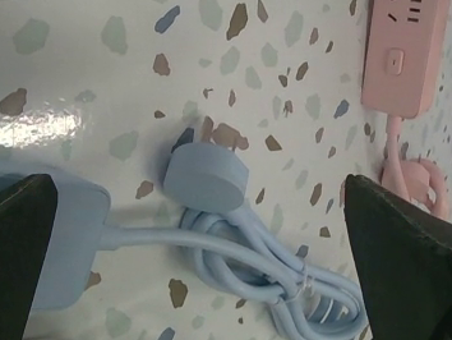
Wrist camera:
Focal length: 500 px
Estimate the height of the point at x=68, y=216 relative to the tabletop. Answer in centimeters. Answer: Its height is 2.3 cm.
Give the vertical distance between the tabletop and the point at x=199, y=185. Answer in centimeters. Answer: Its height is 2.2 cm.
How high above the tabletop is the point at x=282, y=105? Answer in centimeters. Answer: Its height is 0.0 cm.
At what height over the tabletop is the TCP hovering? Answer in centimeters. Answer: The drop is 6.6 cm.
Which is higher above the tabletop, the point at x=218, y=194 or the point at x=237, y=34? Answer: The point at x=218, y=194 is higher.
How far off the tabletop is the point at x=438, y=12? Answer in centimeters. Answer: It's 4.7 cm up.
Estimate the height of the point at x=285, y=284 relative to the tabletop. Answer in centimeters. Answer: Its height is 3.0 cm.
